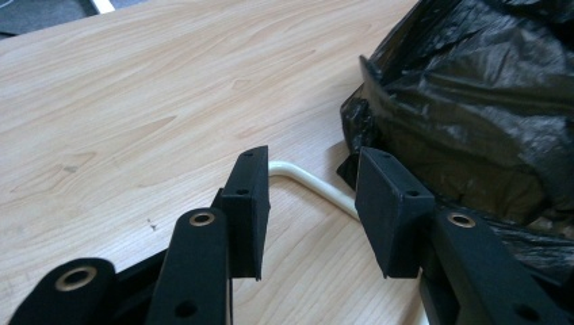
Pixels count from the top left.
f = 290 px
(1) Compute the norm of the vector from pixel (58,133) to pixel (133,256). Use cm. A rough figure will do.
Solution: 14
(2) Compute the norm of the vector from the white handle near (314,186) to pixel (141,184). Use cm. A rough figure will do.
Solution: 14
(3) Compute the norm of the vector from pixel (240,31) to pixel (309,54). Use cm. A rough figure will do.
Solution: 9
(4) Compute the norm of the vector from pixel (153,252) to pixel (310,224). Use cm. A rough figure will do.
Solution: 11
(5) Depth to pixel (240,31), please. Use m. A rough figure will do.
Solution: 0.35
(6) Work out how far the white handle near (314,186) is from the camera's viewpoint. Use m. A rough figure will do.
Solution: 0.23
